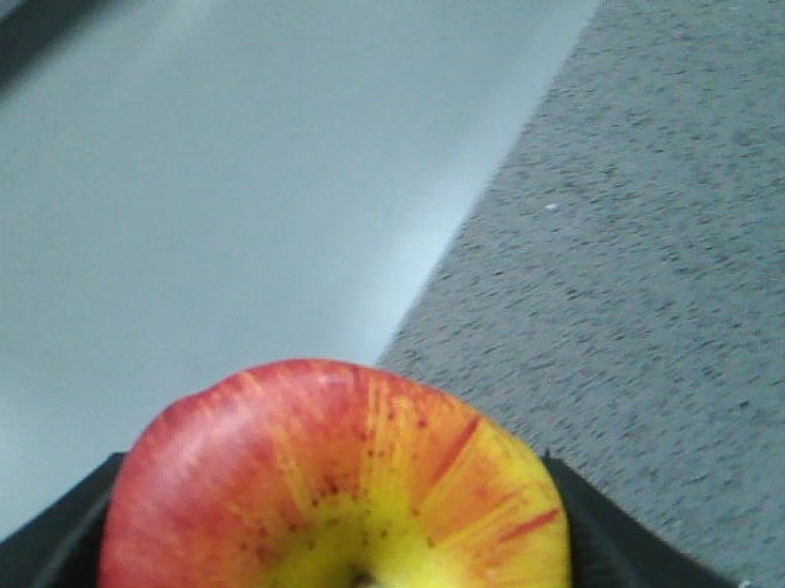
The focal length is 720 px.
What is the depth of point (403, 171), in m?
1.47
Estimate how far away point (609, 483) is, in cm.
29.4
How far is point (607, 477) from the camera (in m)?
0.30
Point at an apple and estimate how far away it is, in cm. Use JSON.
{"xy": [330, 533], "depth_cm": 9.3}
